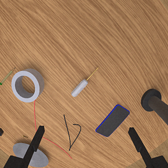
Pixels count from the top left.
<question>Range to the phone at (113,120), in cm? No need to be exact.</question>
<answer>41 cm</answer>
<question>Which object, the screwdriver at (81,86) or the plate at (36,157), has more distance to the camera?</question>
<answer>the plate</answer>
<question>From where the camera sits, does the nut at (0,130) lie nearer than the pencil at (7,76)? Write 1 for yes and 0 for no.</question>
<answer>0</answer>
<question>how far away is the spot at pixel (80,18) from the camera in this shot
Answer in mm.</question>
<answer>317 mm</answer>
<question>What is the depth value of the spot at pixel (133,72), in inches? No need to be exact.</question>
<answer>14 in</answer>
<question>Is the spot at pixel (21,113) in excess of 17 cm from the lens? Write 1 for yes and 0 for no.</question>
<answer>1</answer>
